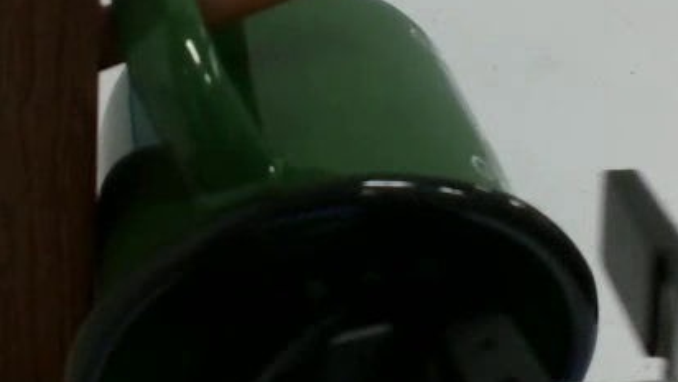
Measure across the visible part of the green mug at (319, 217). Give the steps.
Real size ≈ 8.4 cm
Edge pixels: (101, 193), (574, 247)
Size in the image = √((574 - 101)² + (247 - 193)²) = 476 px
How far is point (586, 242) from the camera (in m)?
0.347
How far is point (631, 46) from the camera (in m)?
0.442
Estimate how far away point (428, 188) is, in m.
0.152
